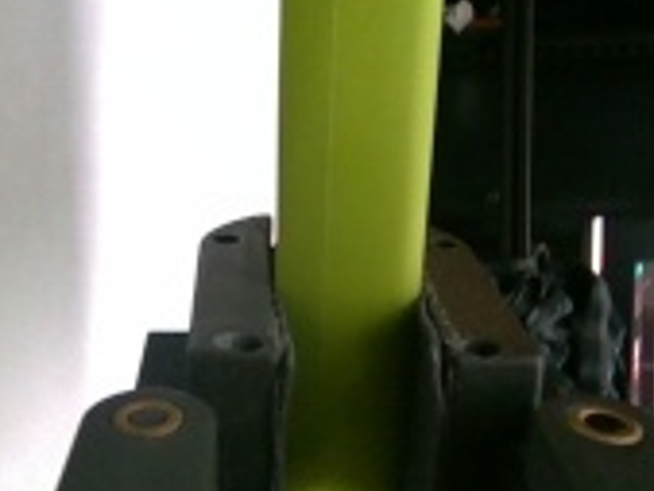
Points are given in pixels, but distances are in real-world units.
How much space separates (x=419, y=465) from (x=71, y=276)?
0.151 metres

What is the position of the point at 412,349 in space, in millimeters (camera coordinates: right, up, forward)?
(8, -11, 87)

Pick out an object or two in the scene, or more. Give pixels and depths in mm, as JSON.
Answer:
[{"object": "case", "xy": [361, 52], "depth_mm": 77}]

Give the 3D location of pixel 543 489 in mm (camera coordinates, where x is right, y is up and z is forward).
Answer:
(17, -19, 69)

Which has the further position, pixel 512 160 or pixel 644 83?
pixel 644 83

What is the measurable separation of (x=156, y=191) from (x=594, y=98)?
134.2 centimetres

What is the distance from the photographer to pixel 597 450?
0.068 m

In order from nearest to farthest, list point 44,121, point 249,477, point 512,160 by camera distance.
point 249,477 < point 44,121 < point 512,160

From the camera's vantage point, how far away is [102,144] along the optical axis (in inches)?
9.05

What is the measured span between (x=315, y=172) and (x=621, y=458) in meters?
0.036

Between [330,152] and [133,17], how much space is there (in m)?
0.190

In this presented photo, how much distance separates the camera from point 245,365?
75 mm

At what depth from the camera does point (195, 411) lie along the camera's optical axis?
0.232ft

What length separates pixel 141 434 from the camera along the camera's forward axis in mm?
67

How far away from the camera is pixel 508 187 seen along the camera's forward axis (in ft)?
4.387

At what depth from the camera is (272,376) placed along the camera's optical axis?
76mm

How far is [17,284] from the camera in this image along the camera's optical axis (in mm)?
189

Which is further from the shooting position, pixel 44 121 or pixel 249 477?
pixel 44 121
